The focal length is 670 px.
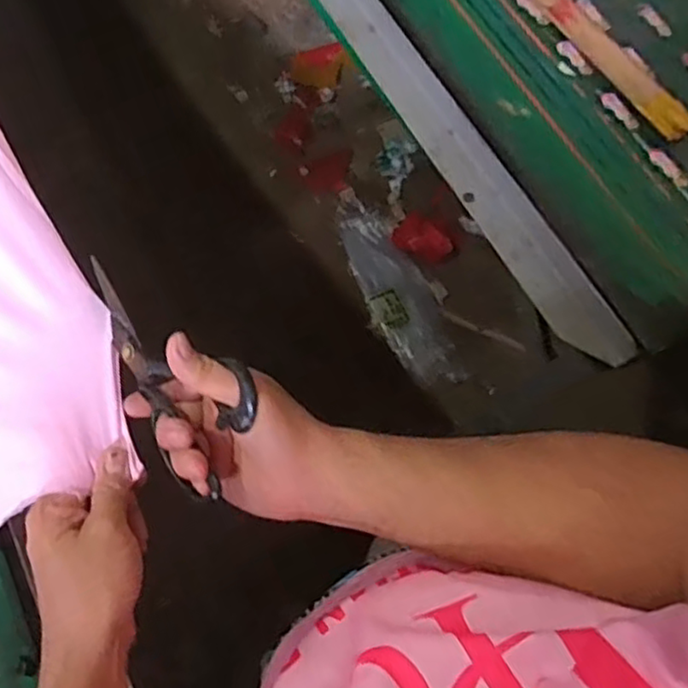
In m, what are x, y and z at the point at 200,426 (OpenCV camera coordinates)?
(-0.106, 0.059, 0.481)

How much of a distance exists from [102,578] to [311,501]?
141mm

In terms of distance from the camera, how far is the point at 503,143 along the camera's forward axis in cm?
71.2

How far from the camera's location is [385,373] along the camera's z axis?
4.501 feet

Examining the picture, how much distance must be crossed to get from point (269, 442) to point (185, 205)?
1006 millimetres

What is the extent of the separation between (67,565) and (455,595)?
0.774 feet

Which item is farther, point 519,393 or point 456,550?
point 519,393

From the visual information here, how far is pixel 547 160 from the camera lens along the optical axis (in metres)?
0.708

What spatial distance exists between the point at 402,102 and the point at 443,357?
2.901ft

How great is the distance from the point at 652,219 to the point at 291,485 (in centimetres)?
46.0

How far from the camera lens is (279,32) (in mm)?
1772

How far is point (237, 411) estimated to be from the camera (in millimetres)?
433

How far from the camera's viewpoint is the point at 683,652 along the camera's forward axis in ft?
0.997

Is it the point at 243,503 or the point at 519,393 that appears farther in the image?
the point at 519,393

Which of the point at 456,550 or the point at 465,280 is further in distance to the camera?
the point at 465,280

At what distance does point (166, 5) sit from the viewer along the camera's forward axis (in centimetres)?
170.7

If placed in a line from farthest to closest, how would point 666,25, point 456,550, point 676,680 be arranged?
point 666,25 > point 456,550 > point 676,680

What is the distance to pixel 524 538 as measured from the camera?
421 millimetres

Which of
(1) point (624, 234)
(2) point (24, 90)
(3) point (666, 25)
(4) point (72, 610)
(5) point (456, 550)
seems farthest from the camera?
(2) point (24, 90)

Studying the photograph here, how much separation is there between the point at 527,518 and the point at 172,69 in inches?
62.70

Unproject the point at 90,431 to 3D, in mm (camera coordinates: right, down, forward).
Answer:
(-184, 63, 467)

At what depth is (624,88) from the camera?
727mm

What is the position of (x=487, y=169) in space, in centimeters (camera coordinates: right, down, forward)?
(14.0, -17.7, 69.5)
